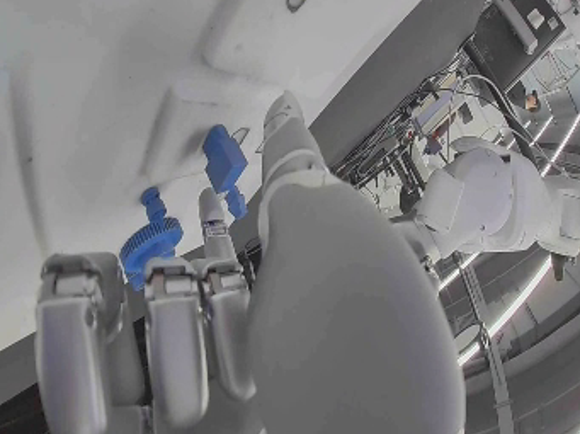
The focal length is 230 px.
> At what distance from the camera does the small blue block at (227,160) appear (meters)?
0.117
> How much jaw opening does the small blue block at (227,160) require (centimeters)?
2.2
